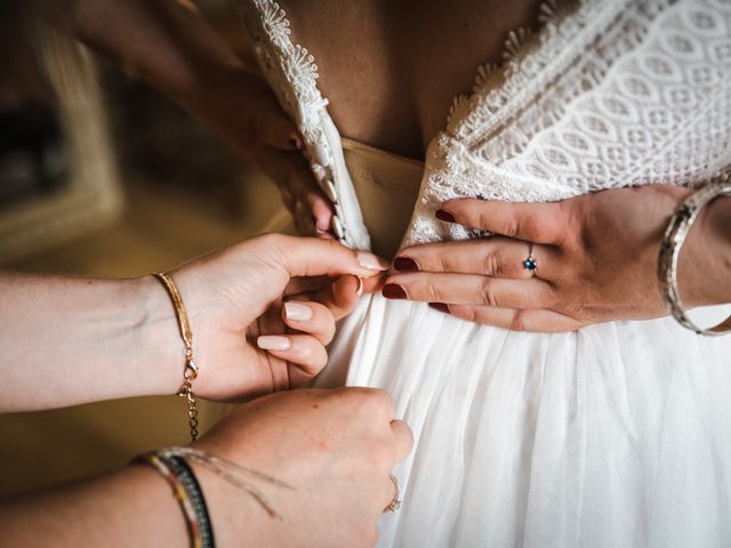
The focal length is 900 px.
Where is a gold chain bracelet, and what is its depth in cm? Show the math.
Location: (189, 351)
Edge pixels: (168, 274), (197, 437)
Apparent size = sqrt((197 - 168)^2 + (437 - 274)^2) = 166 px
Real size: about 8.2 cm
Distance from the camera = focal length * real size / apparent size = 900 * 8.2 / 166 = 44.5 cm
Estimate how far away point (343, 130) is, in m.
0.45
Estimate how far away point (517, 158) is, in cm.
38.6
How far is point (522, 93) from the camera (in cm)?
37.2
